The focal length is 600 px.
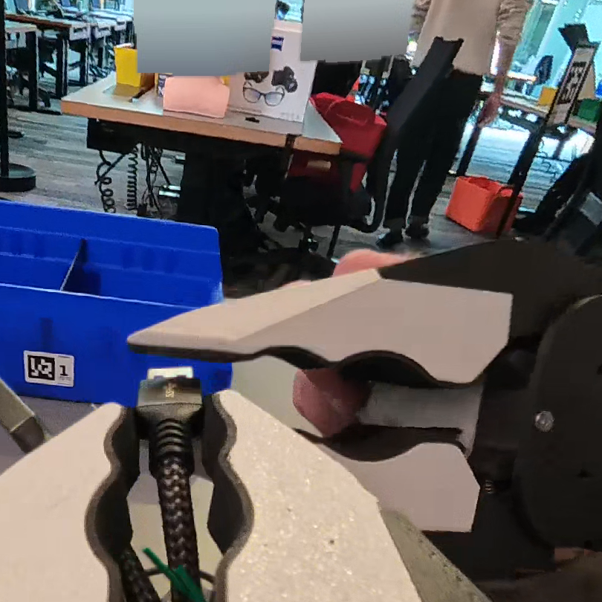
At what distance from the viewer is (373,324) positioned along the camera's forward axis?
162mm

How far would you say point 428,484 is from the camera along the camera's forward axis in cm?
16.7

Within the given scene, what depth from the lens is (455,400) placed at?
19.1 cm

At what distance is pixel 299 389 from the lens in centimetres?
22.7
